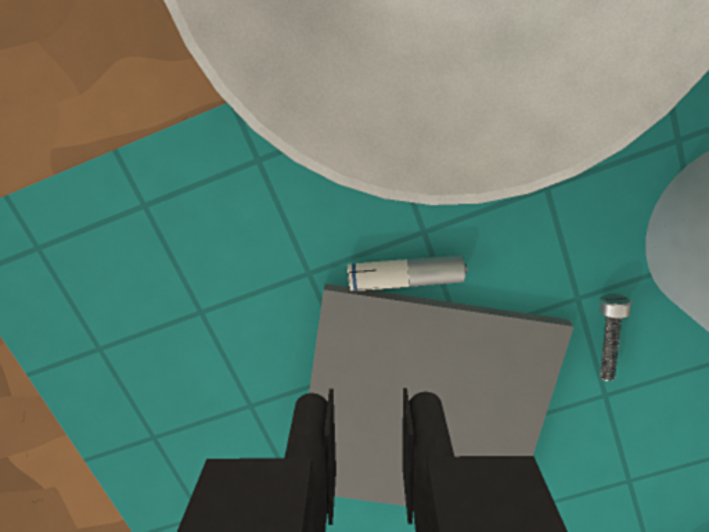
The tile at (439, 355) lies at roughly 23.4 cm from the camera.
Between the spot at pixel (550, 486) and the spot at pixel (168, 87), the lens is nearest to the spot at pixel (168, 87).
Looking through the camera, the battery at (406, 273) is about 21.8 cm away.
